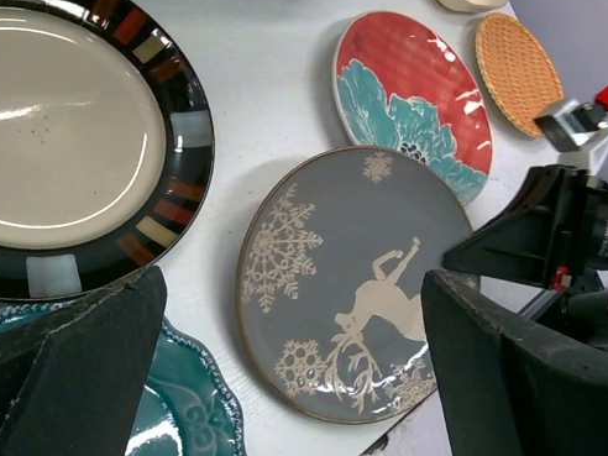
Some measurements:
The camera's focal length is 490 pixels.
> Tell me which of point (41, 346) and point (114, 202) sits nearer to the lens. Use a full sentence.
Checking point (41, 346) against point (114, 202), the one with less depth is point (41, 346).
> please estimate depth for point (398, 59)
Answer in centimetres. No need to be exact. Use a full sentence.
Point (398, 59) appears at a camera distance of 50 cm.
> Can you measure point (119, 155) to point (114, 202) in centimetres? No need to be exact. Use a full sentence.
As the crow flies, point (119, 155) to point (114, 202) is 4 cm.
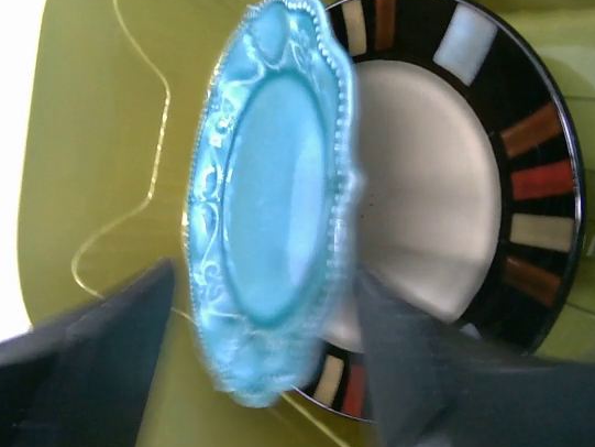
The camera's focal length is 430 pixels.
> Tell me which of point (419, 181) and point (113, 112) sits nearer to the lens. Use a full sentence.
Checking point (419, 181) against point (113, 112), the one with less depth is point (419, 181).
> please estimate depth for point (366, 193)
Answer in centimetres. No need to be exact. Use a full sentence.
Point (366, 193) appears at a camera distance of 24 cm.
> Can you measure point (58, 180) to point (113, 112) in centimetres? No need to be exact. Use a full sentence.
As the crow flies, point (58, 180) to point (113, 112) is 7 cm.
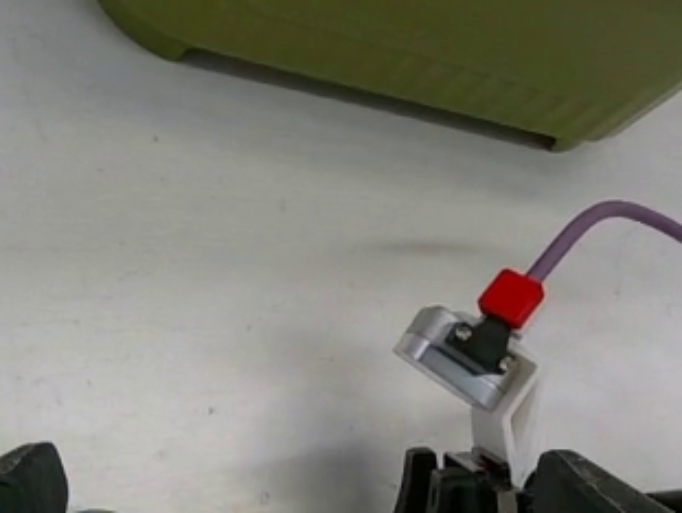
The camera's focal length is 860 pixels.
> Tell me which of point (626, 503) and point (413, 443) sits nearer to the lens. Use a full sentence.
Checking point (626, 503) against point (413, 443), the one with less depth is point (626, 503).
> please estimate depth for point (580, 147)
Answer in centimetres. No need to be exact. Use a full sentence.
Point (580, 147) appears at a camera distance of 56 cm.
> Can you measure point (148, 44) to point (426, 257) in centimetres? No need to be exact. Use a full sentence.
As the crow flies, point (148, 44) to point (426, 257) is 18 cm.
